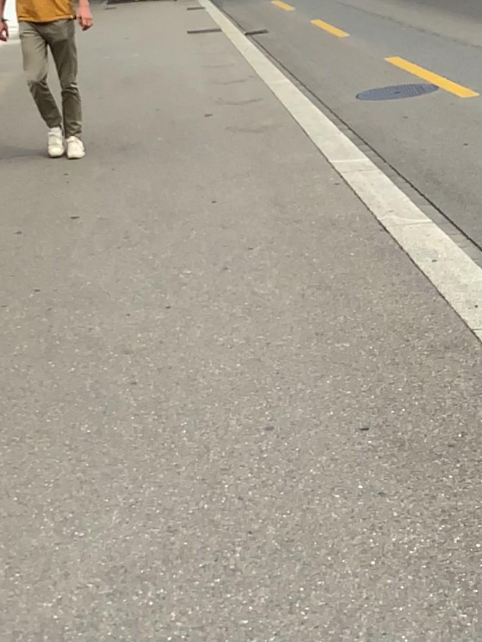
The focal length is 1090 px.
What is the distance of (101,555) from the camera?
2638mm

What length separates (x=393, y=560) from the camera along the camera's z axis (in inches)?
99.2

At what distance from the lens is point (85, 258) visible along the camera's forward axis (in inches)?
196

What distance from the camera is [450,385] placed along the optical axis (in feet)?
11.2

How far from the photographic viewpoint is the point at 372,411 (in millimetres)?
3278

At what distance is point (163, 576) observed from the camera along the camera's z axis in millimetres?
2534

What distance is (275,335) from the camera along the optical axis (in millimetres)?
3940

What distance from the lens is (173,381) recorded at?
3608mm
